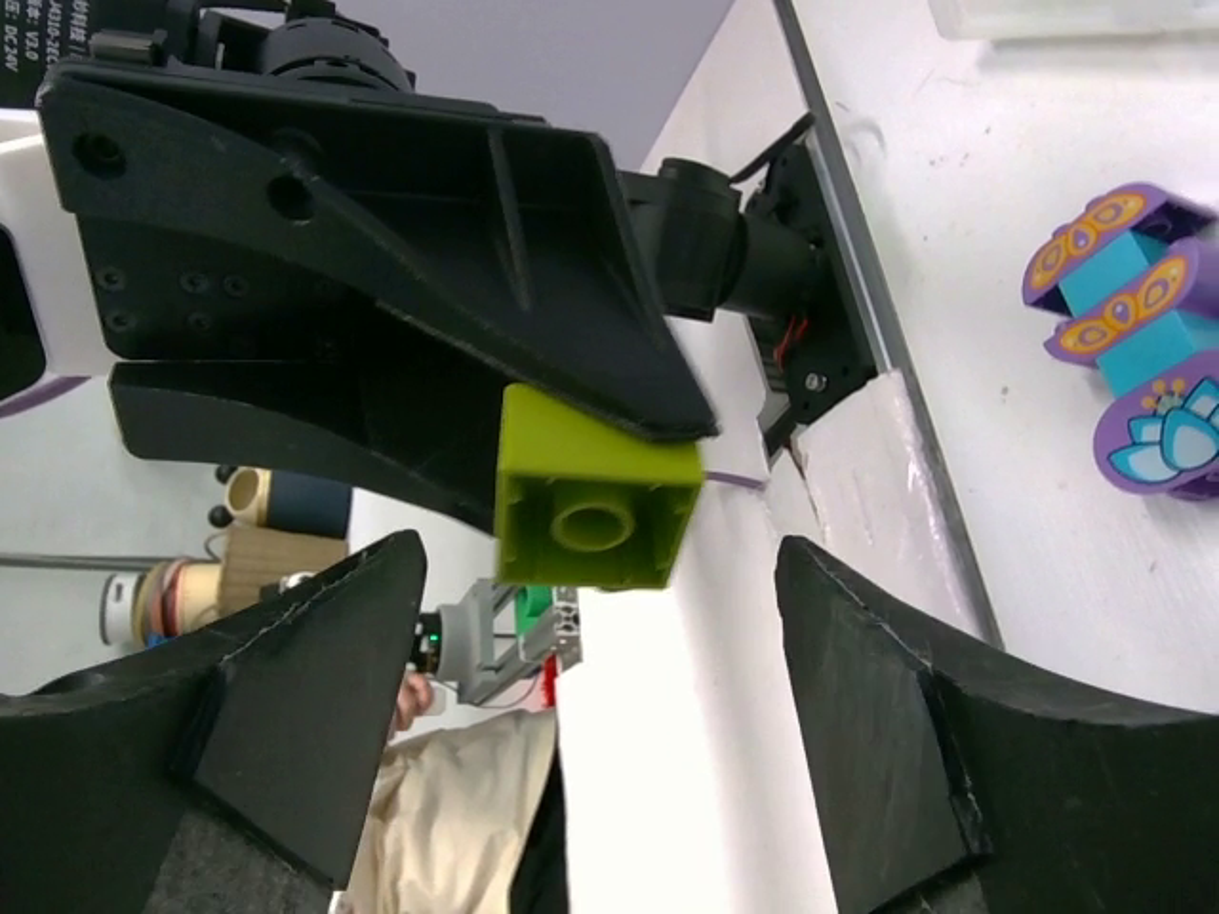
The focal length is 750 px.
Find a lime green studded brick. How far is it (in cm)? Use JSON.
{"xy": [595, 499], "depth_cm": 11.8}
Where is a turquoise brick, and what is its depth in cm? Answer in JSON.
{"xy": [1132, 252], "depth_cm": 27.7}
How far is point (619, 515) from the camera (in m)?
0.121
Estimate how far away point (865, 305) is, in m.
0.447
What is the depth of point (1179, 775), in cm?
4.5
